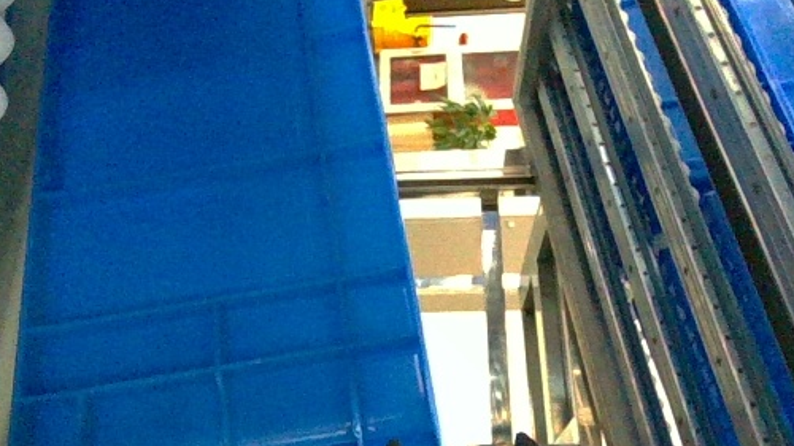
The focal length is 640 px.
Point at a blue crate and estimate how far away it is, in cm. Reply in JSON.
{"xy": [223, 237], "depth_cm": 25.6}
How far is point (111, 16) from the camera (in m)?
0.31
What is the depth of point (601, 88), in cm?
91.1
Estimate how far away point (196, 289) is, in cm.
24.8
